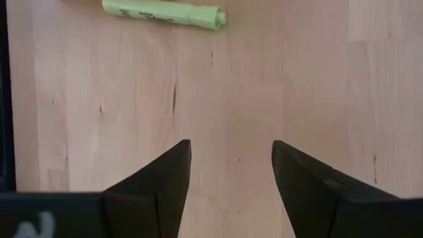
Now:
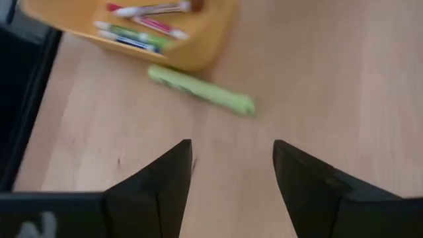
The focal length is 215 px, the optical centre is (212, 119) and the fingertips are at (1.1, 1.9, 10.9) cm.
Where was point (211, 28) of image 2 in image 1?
out of view
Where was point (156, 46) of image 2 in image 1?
out of view
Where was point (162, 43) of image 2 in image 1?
out of view
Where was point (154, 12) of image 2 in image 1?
out of view
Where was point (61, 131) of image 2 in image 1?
[39, 92]
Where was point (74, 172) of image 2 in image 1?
[63, 131]
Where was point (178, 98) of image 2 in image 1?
[142, 28]
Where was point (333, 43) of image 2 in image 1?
out of view
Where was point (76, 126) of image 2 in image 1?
[52, 84]
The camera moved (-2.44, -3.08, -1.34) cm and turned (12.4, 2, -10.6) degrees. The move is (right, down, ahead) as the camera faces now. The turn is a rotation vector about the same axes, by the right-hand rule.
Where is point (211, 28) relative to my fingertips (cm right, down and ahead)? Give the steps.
Match in image 1: out of view, so can't triangulate
Depth by eye ~ 18.5 cm
Right of the camera = (x - centre x) * depth / focal length = (211 - 212) * 18.5 / 215 = -0.1 cm
Down from the camera = (y - centre y) * depth / focal length = (28 - 119) * 18.5 / 215 = -7.8 cm
From the fingertips = (right, down, depth) - fingertips = (-0.1, -7.8, 18.5) - (1.1, 1.9, 10.9) = (-1.2, -9.7, 7.6) cm
Between the fingers? no
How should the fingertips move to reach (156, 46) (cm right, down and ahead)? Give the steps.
Match in image 1: out of view, so can't triangulate
Depth by eye ~ 24.7 cm
Right of the camera = (x - centre x) * depth / focal length = (156 - 212) * 24.7 / 215 = -6.4 cm
Down from the camera = (y - centre y) * depth / focal length = (46 - 119) * 24.7 / 215 = -8.4 cm
From the fingertips = (right, down, depth) - fingertips = (-6.4, -8.4, 24.7) - (1.1, 1.9, 10.9) = (-7.5, -10.3, 13.8) cm
Between the fingers? no
